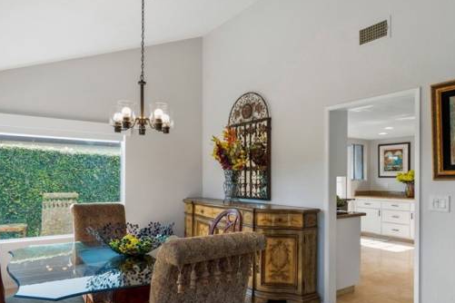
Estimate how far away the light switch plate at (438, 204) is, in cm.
261.7
